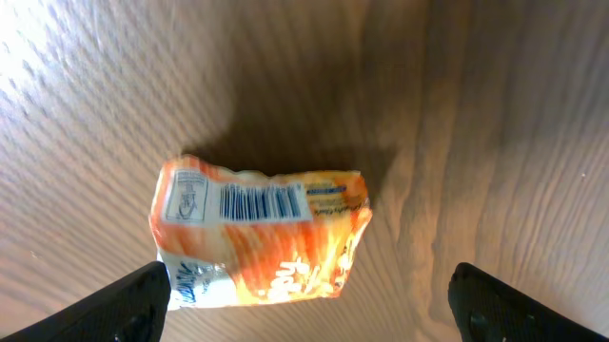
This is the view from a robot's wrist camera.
Query: From the camera, how far is the packet at x=257, y=233?
[a] 19 cm [b] 81 cm [c] 39 cm [d] 9 cm
Result: [d] 9 cm
Query: how wide would u say the packet at x=257, y=233 is
[a] 2 cm [b] 4 cm
Result: [b] 4 cm
Query: Measure the packet at x=257, y=233 for me, longest side.
[a] 59 cm [b] 28 cm [c] 7 cm [d] 14 cm
Result: [c] 7 cm
